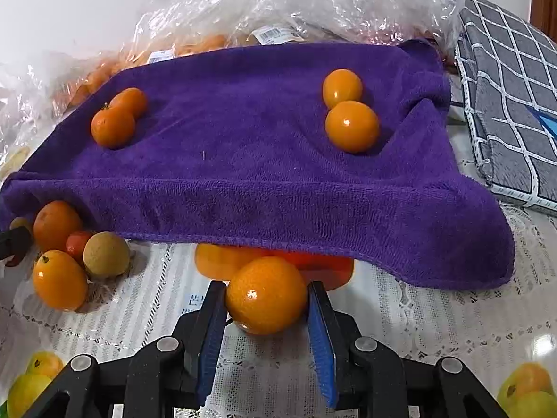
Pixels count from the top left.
camera depth of the worktop = 10.9 cm
the orange vs the purple towel nearer camera = The orange
width of the orange = 3.2 cm
3D dist the orange at (267, 294) to the purple towel at (242, 158) = 11.3 cm
